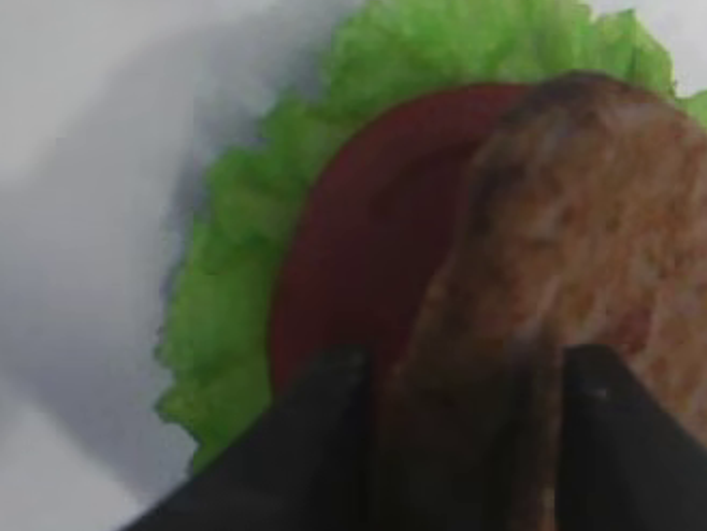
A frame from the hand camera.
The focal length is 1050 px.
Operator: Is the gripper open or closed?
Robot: It looks partly open.
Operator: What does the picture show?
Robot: A brown patty sits over a dark red disc and a ruffled green lettuce-like piece on a white surface, with dark, blurry gripper fingers at the bottom.
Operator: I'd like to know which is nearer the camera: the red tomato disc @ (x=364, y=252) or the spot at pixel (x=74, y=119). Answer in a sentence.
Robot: Out of the red tomato disc @ (x=364, y=252) and the spot at pixel (x=74, y=119), closest to the camera is the red tomato disc @ (x=364, y=252).
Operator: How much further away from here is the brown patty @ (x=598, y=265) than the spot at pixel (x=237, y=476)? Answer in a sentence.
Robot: Measured from the camera, the brown patty @ (x=598, y=265) sits behind the spot at pixel (x=237, y=476) by 1.2 in.
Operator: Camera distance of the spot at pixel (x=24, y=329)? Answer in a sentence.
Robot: The depth of the spot at pixel (x=24, y=329) is 7.7 in.
